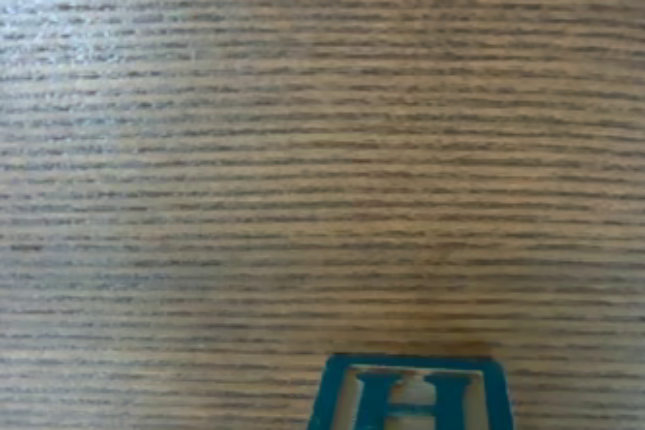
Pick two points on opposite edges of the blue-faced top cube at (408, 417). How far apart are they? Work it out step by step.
Real size ≈ 2.8 cm
Opposite edges: (313, 415), (513, 420)
Size in pixels = √((513 − 313)² + (420 − 415)²) = 200 px
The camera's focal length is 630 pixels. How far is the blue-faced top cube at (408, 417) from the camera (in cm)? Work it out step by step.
Depth = focal length × real size / size in pixels = 630 × 2.8 / 200 = 8.8 cm
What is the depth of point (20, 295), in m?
0.10
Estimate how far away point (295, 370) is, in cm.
11.0
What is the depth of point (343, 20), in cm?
8.8
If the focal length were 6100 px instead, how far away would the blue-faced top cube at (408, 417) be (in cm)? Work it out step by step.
Depth = focal length × real size / size in pixels = 6100 × 2.8 / 200 = 85.4 cm
